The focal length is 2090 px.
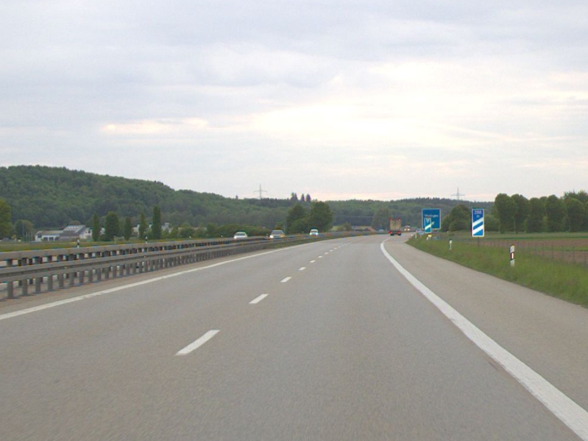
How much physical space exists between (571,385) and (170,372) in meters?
4.24

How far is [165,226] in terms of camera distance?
73.8m

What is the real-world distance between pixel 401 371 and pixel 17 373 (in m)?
4.03

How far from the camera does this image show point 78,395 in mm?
18887

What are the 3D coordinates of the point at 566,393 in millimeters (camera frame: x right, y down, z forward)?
(2522, 1590, 19239)

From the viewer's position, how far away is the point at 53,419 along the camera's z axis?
16515 mm

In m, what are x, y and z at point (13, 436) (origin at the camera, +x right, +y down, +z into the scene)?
(-2.02, 1.55, 15.11)

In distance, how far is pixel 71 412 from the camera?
17.3 meters

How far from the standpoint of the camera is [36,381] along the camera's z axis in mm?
20486

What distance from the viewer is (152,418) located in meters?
16.7

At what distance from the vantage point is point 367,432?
15527mm

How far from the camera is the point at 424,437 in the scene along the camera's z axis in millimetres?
15280

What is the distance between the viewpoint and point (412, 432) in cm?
1554

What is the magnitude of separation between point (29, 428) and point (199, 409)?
200cm

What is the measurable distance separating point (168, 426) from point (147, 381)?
15.3 feet

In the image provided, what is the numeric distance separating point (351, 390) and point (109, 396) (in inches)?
93.0

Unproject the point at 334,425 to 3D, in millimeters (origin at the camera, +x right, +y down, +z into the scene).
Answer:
(318, 1581, 16190)
